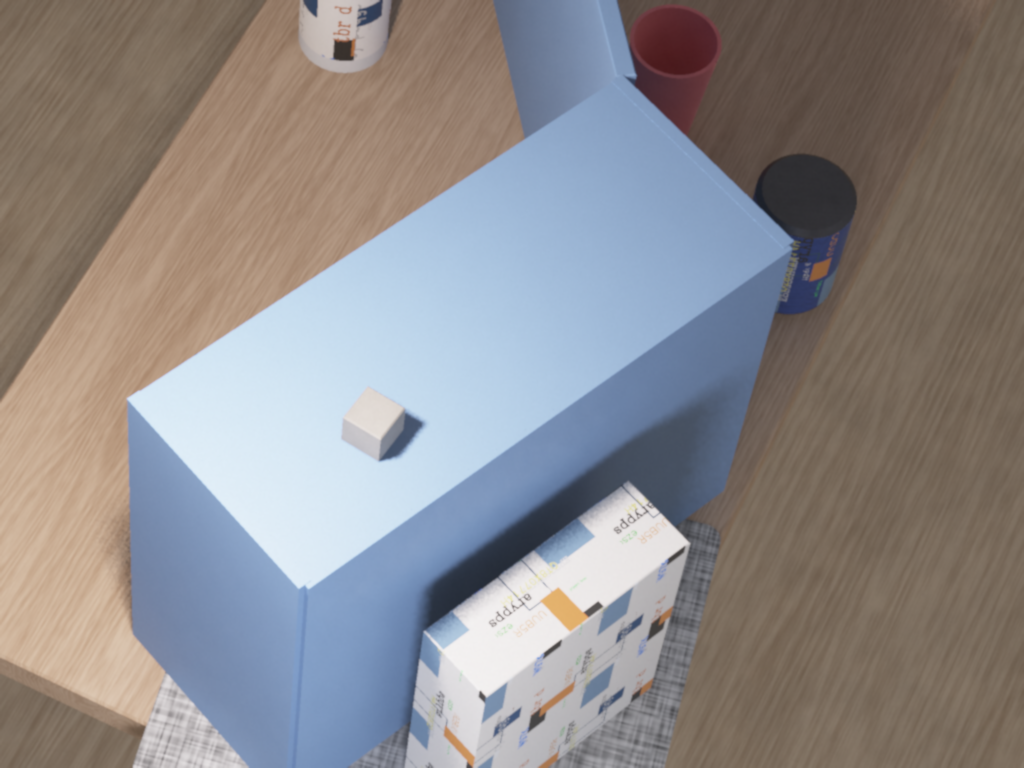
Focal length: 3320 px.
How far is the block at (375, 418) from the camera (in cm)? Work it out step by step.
Physical size: about 3.5 cm
Opposite edges: (358, 448), (388, 398)
Apparent size = sqrt((388 - 358)^2 + (448 - 398)^2) = 58 px
Depth = focal length * physical size / apparent size = 3320 * 3.5 / 58 = 200.3 cm
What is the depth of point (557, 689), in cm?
214.7
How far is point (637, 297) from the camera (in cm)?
209.4
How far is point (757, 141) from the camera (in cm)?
255.4
